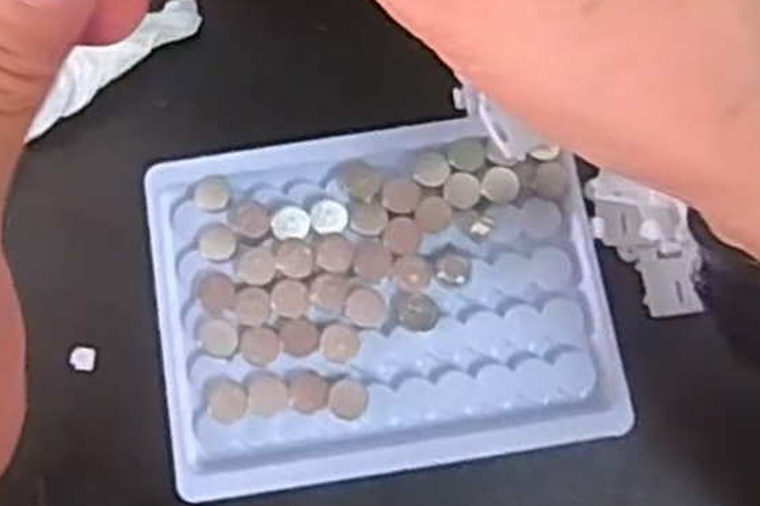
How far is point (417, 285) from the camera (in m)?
0.30
